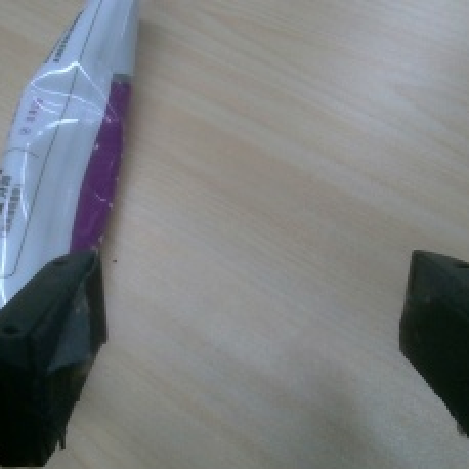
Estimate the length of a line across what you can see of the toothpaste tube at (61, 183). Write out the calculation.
Physical size ~ 3.5 cm
Endpoints: (2, 166), (110, 198)
Size in pixels = sqrt((110 - 2)**2 + (198 - 166)**2) = 113 px
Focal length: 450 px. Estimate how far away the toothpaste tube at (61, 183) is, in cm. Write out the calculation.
Depth = focal length * physical size / size in pixels = 450 * 3.5 / 113 = 13.9 cm
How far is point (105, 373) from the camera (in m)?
0.134
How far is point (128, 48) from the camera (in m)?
0.172
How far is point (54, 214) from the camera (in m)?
0.136
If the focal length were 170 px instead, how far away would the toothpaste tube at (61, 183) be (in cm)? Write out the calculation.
Depth = focal length * physical size / size in pixels = 170 * 3.5 / 113 = 5.3 cm
